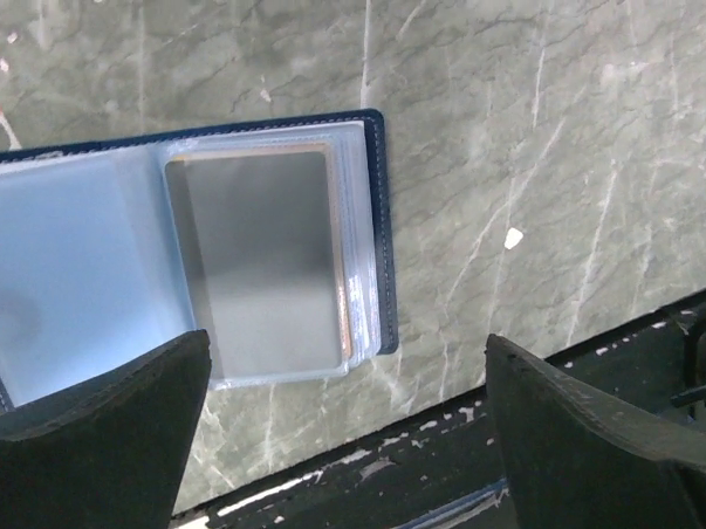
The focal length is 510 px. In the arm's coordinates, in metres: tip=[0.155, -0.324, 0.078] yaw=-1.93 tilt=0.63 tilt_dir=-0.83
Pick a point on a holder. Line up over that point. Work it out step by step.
Holder: at (348, 339)
Where the gripper would land: (311, 291)
Gap right in the picture: about 0.015 m
Gap up in the picture: about -0.022 m
Picture right, in the arm's axes = (cos(yaw), sin(yaw)) = (cos(-1.93), sin(-1.93)) = (-0.352, -0.936)
Picture up, in the arm's axes = (-sin(yaw), cos(yaw)) = (0.936, -0.352)
Move = gap right * picture right + gap up * picture up = 0.015 * (-0.352, -0.936) + (-0.022) * (0.936, -0.352) = (-0.026, -0.006) m
Goal = tip + move = (0.155, -0.324) + (-0.026, -0.006) = (0.129, -0.330) m
Distance to move = sqrt((-0.026)^2 + (-0.006)^2) = 0.027 m
Lined up before moving (within 0.02 m)? 0.027 >= 0.02, so no
